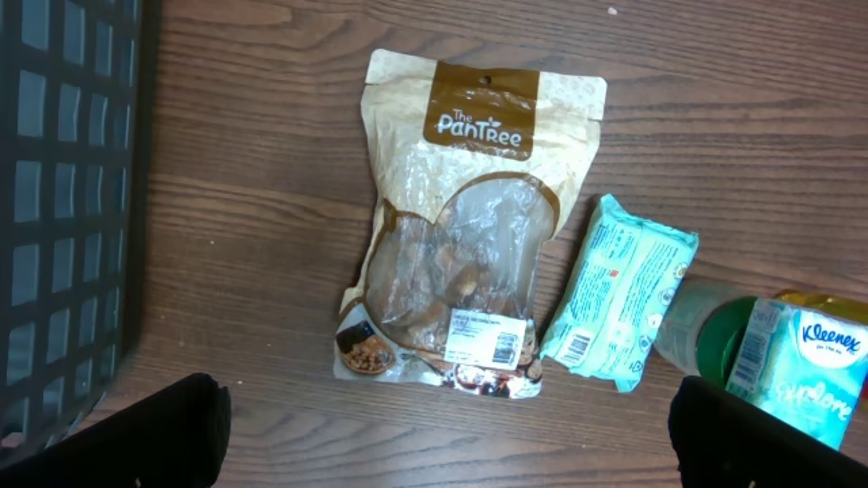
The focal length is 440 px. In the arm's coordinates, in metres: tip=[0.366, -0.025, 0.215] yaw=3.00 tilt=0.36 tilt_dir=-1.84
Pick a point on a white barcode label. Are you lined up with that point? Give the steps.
White barcode label: at (486, 336)
Where the gripper would land: (420, 268)
Error right in the image ≈ 0.044 m
Error up in the image ≈ -0.044 m
Image right, in the arm's axes = (cos(yaw), sin(yaw)) = (cos(3.00), sin(3.00)) = (-0.990, 0.141)
Image up, in the arm's axes = (-sin(yaw), cos(yaw)) = (-0.141, -0.990)
Move = error right × image right + error up × image up = 0.044 × (-0.990, 0.141) + (-0.044) × (-0.141, -0.990) = (-0.037, 0.050) m
New position = tip + move = (0.366, -0.025) + (-0.037, 0.050) = (0.329, 0.025) m
Length of the move = √((-0.037)² + 0.050²) = 0.062 m
Lined up (within 0.02 m)? 0.062 ≥ 0.02, so no
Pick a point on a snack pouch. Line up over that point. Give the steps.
Snack pouch: at (483, 134)
Where the gripper would land: (420, 268)
Error right in the image ≈ 0.039 m
Error up in the image ≈ 0.085 m
Image right, in the arm's axes = (cos(yaw), sin(yaw)) = (cos(3.00), sin(3.00)) = (-0.990, 0.141)
Image up, in the arm's axes = (-sin(yaw), cos(yaw)) = (-0.141, -0.990)
Move = error right × image right + error up × image up = 0.039 × (-0.990, 0.141) + 0.085 × (-0.141, -0.990) = (-0.051, -0.079) m
New position = tip + move = (0.366, -0.025) + (-0.051, -0.079) = (0.315, -0.104) m
Length of the move = √((-0.051)² + (-0.079)²) = 0.094 m
Lined up before the move (within 0.02 m)? 0.094 ≥ 0.02, so no
